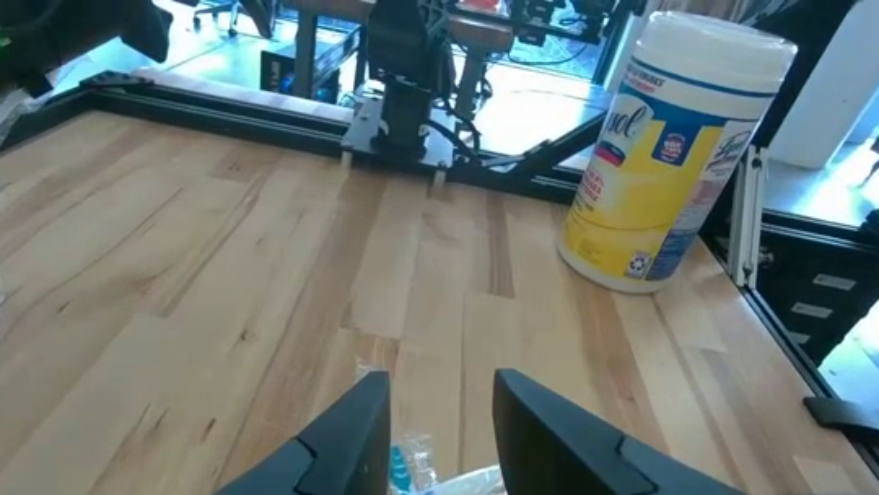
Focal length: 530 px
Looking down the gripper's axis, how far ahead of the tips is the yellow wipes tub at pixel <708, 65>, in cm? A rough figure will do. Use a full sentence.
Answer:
The gripper's remaining advance to be level with the yellow wipes tub at pixel <708, 65> is 29 cm.
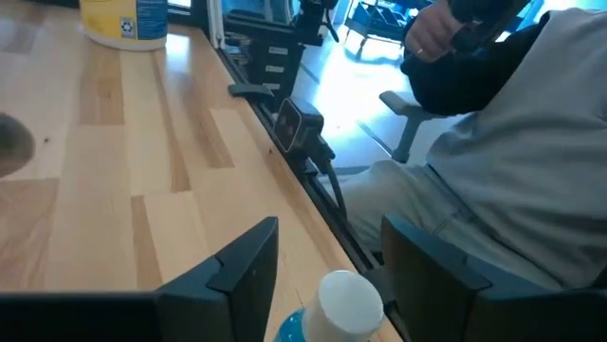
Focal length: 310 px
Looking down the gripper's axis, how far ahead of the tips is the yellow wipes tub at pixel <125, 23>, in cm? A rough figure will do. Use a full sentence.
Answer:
The gripper's remaining advance to be level with the yellow wipes tub at pixel <125, 23> is 34 cm.
